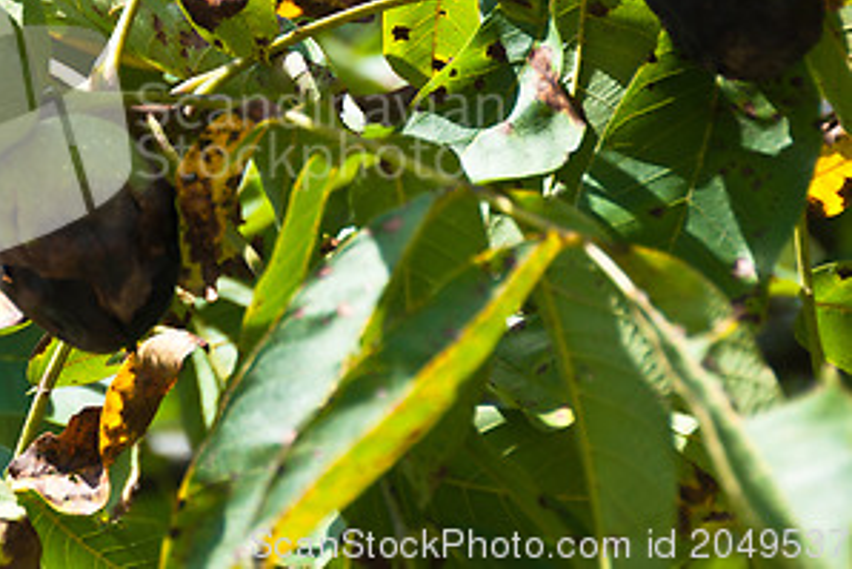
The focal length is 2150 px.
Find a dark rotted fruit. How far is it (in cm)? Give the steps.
Position in the image: (87, 250)
Edge pixels: (24, 144), (141, 335)
Apparent span = √((141 - 24)² + (335 - 144)²) = 224 px
Real span ≈ 4.1 cm
Distance from the camera = focal length × real span / apparent span = 2150 × 4.1 / 224 = 39.4 cm
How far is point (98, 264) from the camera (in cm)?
39.2
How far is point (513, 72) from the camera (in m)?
0.428
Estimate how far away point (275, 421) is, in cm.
33.5
